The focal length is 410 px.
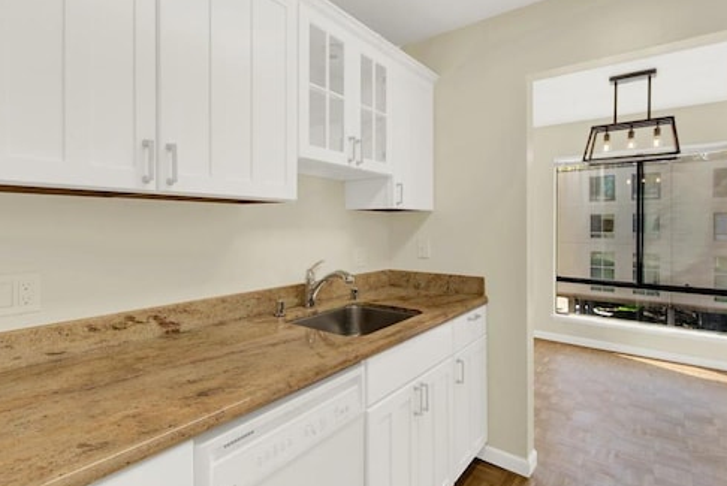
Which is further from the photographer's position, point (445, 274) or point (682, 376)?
point (682, 376)

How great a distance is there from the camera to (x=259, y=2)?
1.41 metres

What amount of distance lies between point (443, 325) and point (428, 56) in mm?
1707

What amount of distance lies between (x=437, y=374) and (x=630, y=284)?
12.1 feet

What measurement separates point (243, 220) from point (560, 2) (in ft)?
6.51

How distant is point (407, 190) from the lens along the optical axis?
2329mm

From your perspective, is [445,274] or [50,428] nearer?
[50,428]

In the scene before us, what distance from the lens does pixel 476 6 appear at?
224cm

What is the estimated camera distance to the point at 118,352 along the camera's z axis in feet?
4.13

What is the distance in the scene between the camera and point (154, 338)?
1.42 meters

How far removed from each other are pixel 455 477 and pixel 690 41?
2.28m

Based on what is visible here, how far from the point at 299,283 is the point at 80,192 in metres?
1.13

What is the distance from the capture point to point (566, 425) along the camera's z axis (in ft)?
9.49

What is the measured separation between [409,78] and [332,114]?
74 cm

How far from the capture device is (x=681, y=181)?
4.27 m

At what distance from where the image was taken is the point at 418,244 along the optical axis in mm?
2678

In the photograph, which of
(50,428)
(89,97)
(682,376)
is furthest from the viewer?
(682,376)

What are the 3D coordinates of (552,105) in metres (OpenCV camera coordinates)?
(1.81, -1.33, 4.02)

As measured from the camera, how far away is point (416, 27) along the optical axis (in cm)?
244

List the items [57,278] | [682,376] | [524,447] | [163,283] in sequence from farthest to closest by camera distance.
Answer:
1. [682,376]
2. [524,447]
3. [163,283]
4. [57,278]

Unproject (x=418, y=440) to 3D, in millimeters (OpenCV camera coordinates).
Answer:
(222, 822, 1748)

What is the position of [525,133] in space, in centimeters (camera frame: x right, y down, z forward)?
(88, -60, 227)

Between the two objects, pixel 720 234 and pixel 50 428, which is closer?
pixel 50 428
